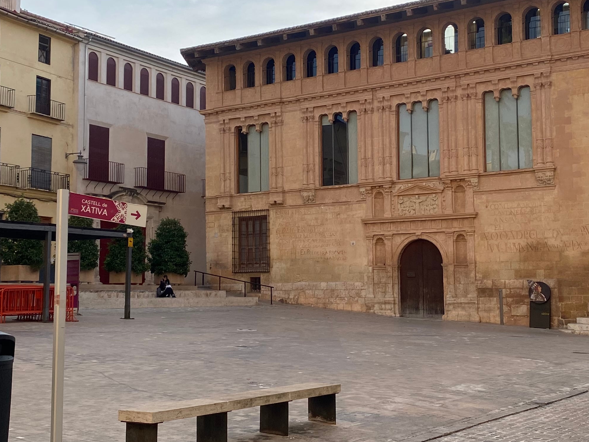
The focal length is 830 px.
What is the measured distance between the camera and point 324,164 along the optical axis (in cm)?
3514

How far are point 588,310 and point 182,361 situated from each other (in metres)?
18.2

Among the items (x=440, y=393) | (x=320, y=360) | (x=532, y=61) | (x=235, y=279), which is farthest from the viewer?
(x=235, y=279)

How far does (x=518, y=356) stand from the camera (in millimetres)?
16970

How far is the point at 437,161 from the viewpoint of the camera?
32108mm

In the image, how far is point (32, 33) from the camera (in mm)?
37633

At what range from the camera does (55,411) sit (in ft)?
20.5

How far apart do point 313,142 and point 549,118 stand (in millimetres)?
10090

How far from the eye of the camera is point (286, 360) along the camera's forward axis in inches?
593

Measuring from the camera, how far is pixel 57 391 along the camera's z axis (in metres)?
6.23

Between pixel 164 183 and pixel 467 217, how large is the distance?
18.0 meters

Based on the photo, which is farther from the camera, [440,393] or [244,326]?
[244,326]

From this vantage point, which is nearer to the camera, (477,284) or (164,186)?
(477,284)

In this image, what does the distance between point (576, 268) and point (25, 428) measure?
77.7 ft

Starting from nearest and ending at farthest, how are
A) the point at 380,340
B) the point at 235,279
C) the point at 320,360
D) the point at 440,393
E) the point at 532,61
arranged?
the point at 440,393, the point at 320,360, the point at 380,340, the point at 532,61, the point at 235,279

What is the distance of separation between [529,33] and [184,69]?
20.6 metres

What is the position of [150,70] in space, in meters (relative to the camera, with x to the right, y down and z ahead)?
(-7.46, -7.81, 43.36)

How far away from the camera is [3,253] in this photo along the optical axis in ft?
110

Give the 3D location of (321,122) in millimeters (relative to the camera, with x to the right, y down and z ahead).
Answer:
(1164, -4195, 35183)

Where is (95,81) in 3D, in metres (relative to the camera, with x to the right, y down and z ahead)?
(-9.65, -6.77, 40.56)

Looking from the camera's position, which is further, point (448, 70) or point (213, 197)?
point (213, 197)

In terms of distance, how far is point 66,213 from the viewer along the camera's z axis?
20.3 ft

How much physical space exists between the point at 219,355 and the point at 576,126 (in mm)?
18603
